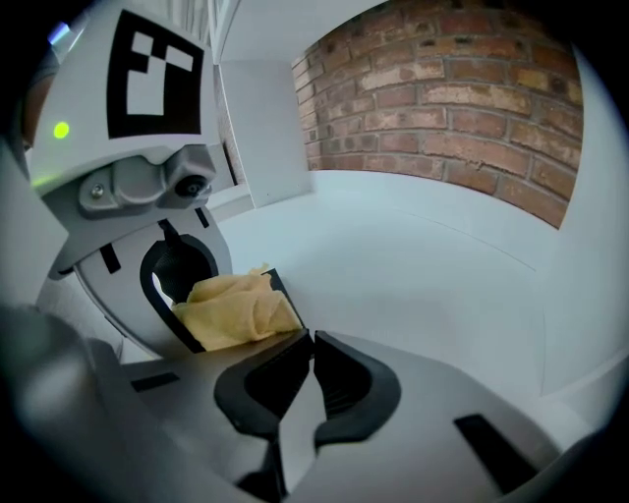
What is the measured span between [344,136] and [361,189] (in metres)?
0.214

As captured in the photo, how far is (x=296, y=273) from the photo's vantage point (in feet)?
0.649

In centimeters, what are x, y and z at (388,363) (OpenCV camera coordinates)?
(6.8, 9.9, 11.2)

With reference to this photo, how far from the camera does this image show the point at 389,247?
0.711ft

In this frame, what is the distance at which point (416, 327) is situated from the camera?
0.383 ft

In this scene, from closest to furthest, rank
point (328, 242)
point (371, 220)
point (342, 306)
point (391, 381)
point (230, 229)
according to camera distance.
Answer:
point (391, 381)
point (342, 306)
point (328, 242)
point (371, 220)
point (230, 229)

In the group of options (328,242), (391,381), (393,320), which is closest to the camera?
(391,381)

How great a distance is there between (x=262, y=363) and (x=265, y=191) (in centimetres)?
52.2

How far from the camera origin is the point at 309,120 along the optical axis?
477 millimetres

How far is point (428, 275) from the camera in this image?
0.161 metres

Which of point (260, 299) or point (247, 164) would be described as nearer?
point (260, 299)

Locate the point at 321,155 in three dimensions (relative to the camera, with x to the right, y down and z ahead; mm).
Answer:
(27, -404, 533)

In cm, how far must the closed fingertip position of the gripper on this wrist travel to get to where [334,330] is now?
3.9

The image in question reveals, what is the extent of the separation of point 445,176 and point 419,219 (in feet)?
0.425

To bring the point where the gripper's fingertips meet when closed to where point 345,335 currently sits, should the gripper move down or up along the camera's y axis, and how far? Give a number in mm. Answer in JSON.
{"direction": "down", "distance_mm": 21}

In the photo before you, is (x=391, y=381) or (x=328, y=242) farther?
(x=328, y=242)

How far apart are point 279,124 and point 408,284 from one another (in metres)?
0.579

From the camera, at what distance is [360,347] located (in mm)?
125

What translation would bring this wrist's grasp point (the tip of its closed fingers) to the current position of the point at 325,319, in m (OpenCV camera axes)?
(0.018, 0.011, 0.034)

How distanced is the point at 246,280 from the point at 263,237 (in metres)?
0.215

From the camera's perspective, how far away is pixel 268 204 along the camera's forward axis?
50.7cm

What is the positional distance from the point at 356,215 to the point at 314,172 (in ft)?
0.967

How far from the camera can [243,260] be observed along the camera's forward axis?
0.782ft

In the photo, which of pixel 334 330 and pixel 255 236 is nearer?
pixel 334 330

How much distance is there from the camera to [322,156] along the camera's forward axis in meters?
0.531

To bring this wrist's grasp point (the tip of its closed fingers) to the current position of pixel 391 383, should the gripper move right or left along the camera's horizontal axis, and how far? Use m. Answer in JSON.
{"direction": "right", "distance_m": 0.039}

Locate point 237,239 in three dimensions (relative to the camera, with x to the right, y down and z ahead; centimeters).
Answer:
(-17.6, -3.7, 31.2)
